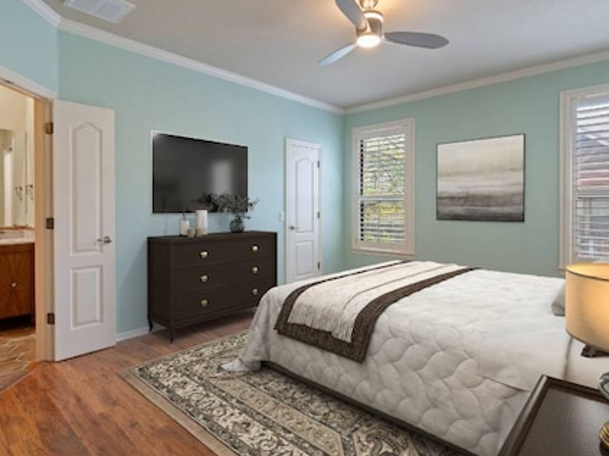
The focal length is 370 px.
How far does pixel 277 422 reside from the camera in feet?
7.01

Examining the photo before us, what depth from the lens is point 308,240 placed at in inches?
209

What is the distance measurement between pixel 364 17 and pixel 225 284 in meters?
2.66

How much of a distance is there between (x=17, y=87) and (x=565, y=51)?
4705mm

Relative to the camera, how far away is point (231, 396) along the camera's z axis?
242 cm

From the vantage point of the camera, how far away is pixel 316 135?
5.35 meters

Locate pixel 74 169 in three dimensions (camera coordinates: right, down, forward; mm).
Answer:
(-1898, -492, 2993)

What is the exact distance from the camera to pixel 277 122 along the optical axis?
4789mm

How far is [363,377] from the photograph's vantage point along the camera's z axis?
2122mm

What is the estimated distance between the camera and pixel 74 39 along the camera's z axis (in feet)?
9.88

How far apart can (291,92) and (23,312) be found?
397cm

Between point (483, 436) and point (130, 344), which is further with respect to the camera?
point (130, 344)

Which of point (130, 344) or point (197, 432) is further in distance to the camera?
point (130, 344)

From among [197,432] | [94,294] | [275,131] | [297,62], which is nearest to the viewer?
[197,432]

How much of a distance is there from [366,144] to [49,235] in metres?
4.25

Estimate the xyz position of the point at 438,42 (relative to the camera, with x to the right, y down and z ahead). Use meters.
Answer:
(0.95, -1.33, 2.58)

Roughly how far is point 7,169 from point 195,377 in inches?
138

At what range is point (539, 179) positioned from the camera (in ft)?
13.3

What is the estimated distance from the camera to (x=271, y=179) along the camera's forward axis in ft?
15.6

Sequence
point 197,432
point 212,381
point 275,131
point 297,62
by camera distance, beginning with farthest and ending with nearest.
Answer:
point 275,131
point 297,62
point 212,381
point 197,432

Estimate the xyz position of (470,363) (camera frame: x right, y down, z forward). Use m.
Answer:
(0.75, 0.61, 1.73)

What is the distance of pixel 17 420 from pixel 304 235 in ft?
11.9

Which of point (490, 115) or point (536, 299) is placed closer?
point (536, 299)
